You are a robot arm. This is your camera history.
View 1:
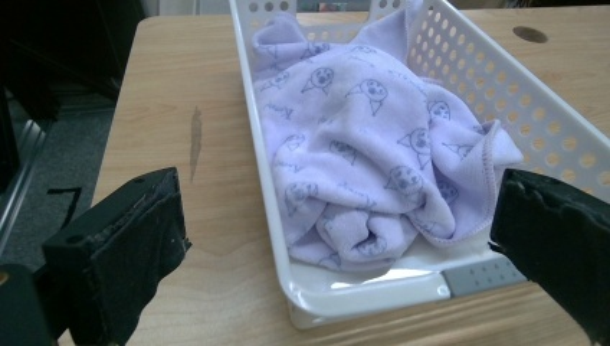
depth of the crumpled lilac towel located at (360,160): 21 centimetres
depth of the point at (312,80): 26 centimetres
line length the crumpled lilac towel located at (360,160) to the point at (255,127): 8 centimetres
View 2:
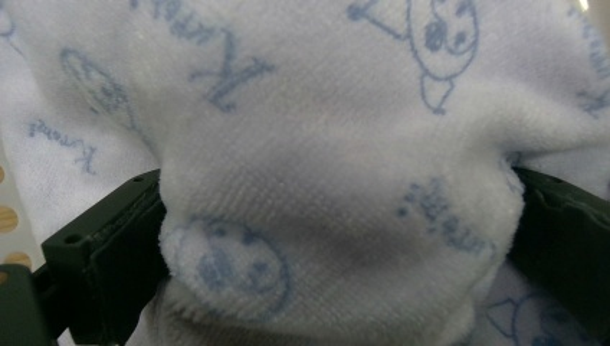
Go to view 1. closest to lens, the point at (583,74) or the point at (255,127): the point at (255,127)
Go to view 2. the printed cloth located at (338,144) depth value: 6 centimetres
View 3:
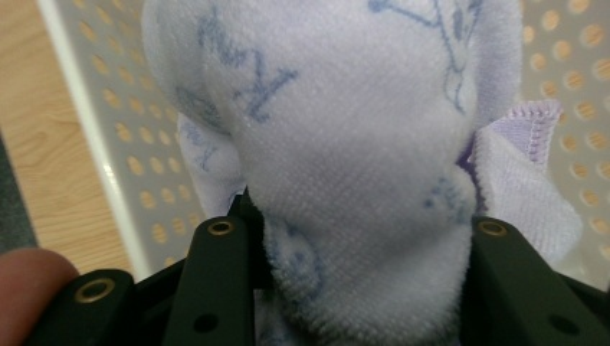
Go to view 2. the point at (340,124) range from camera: 6 centimetres
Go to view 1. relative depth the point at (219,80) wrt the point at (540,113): 11 centimetres
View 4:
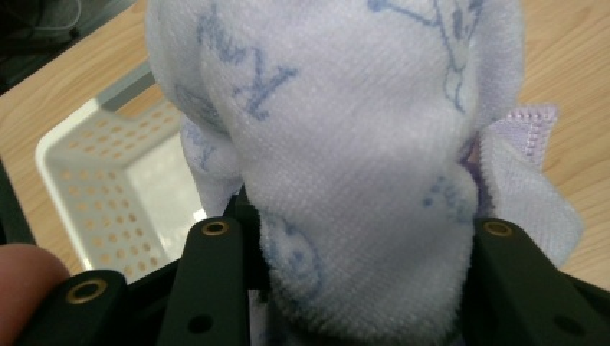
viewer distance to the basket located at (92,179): 27 centimetres
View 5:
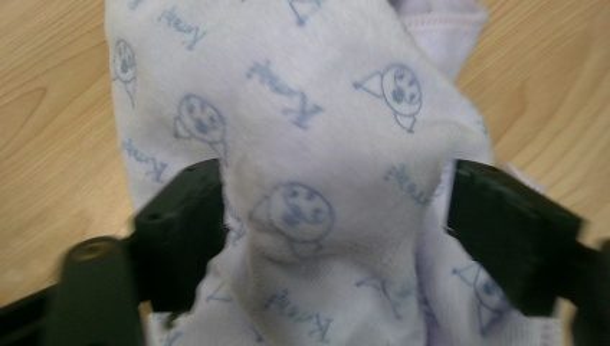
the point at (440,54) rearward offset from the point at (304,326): 4 centimetres
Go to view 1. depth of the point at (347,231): 19 centimetres
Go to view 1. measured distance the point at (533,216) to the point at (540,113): 19 centimetres
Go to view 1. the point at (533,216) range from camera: 8 centimetres
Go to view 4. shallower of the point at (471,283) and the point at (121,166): the point at (471,283)
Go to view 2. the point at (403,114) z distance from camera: 7 centimetres
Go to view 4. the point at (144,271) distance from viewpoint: 26 centimetres
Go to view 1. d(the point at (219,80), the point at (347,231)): 23 centimetres
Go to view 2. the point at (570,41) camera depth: 7 centimetres
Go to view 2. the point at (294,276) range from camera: 6 centimetres
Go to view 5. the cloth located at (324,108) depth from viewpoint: 9 centimetres
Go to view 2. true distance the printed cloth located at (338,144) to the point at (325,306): 3 centimetres
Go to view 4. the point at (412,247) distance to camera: 7 centimetres
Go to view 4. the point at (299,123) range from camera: 6 centimetres
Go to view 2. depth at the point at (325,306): 7 centimetres
